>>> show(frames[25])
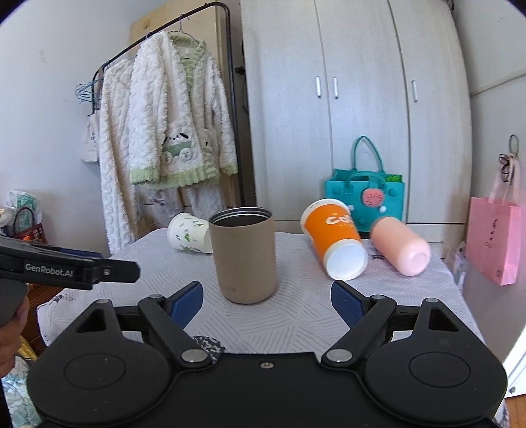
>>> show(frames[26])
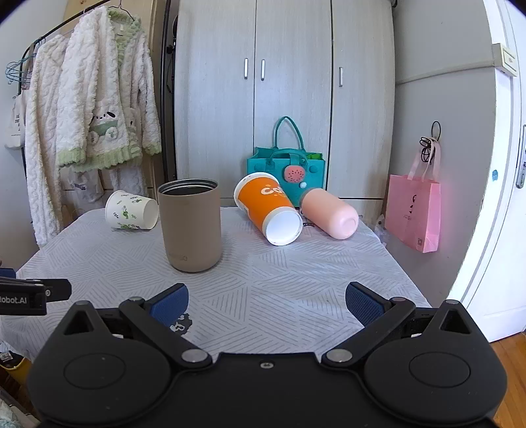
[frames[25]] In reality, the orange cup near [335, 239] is 68 millimeters wide.
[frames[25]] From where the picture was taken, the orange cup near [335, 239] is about 317 millimeters away.
